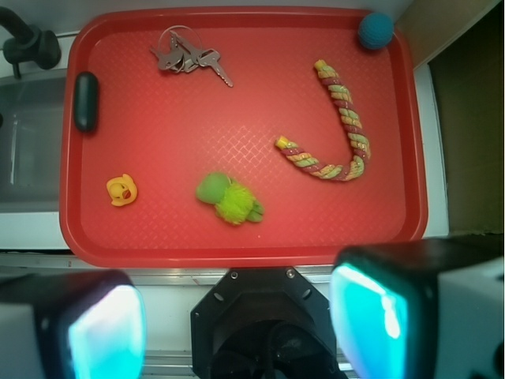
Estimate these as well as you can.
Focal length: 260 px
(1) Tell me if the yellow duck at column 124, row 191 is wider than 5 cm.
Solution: No
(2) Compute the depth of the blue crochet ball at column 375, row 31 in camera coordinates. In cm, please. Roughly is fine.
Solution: 28 cm
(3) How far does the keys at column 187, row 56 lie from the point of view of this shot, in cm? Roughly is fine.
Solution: 29 cm
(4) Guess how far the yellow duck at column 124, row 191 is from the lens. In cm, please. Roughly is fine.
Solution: 28 cm
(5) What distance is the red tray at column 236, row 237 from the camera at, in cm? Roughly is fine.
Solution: 28 cm
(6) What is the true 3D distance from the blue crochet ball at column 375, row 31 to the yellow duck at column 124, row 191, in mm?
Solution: 330 mm
